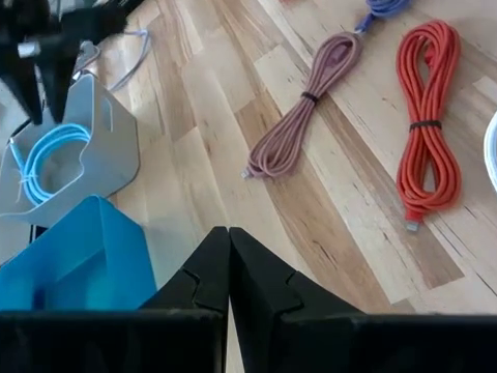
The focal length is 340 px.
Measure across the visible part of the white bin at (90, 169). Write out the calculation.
Physical size ≈ 19.8 cm
Edges: (15, 217), (126, 109)
Size in pixels = √((126 − 15)² + (217 − 109)²) = 155 px
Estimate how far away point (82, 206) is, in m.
0.346
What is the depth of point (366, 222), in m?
0.243
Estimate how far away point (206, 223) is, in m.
0.329
